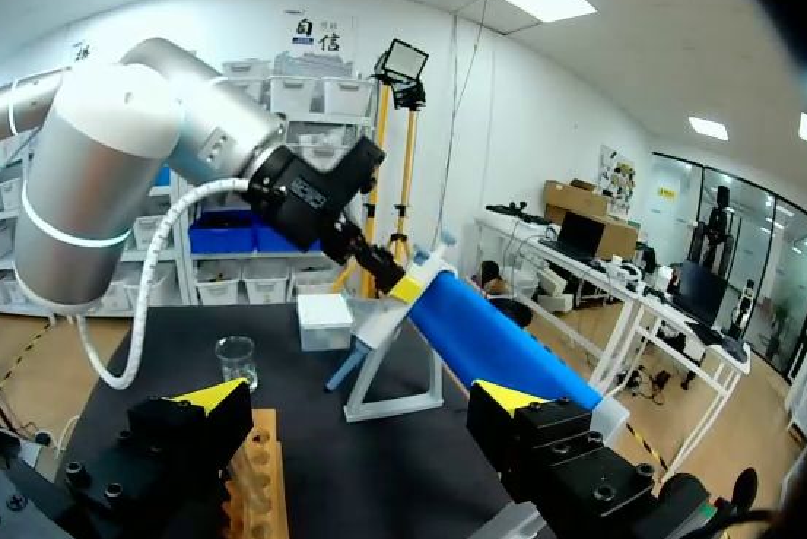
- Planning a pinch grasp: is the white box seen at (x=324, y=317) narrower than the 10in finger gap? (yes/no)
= yes
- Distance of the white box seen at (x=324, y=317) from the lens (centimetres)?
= 60.9
